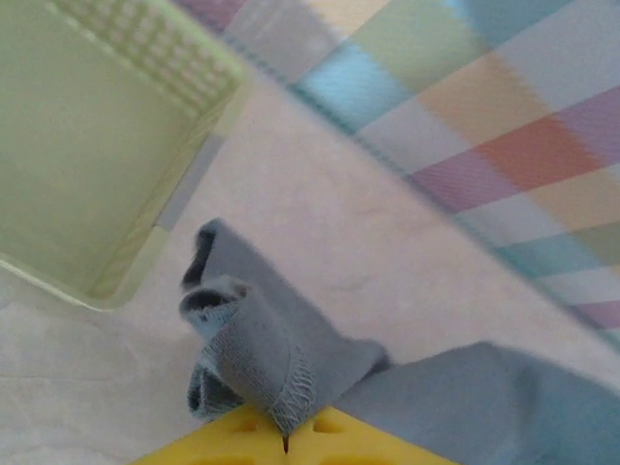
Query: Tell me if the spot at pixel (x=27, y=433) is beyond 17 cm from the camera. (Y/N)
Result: Y
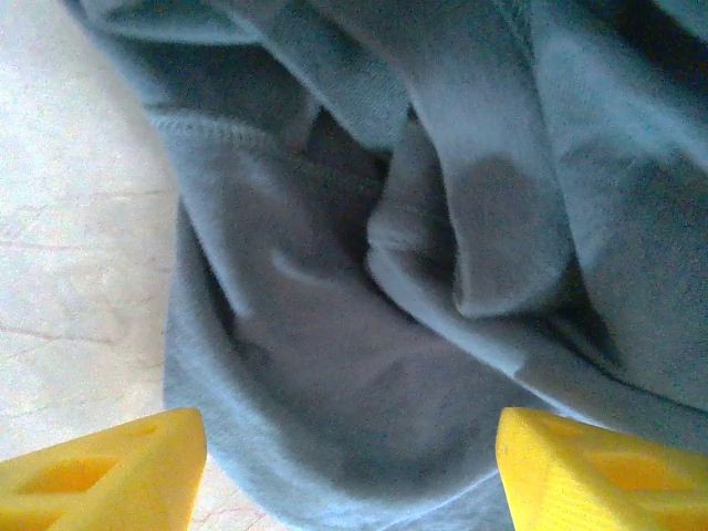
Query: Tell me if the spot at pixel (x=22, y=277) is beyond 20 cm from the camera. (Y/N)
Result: N
